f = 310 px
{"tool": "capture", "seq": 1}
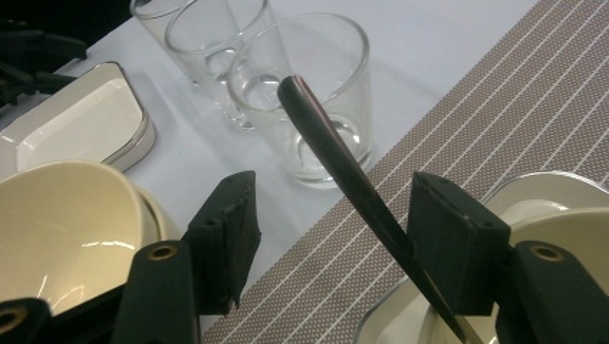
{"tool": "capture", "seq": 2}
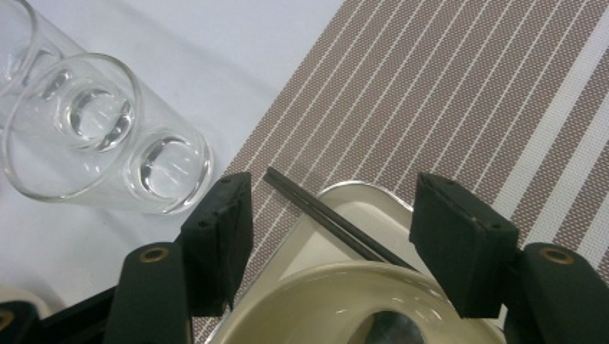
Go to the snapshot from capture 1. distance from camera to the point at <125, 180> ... 15 centimetres.
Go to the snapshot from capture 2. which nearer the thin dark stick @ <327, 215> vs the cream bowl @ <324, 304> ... The cream bowl.
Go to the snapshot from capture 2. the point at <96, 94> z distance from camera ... 24 centimetres.
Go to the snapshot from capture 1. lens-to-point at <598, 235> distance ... 10 centimetres.
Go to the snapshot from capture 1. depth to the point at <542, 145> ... 19 centimetres.
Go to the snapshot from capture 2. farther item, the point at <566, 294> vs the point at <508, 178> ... The point at <508, 178>.
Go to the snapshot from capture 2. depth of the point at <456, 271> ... 8 centimetres.
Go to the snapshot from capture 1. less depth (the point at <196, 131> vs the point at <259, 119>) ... The point at <259, 119>.
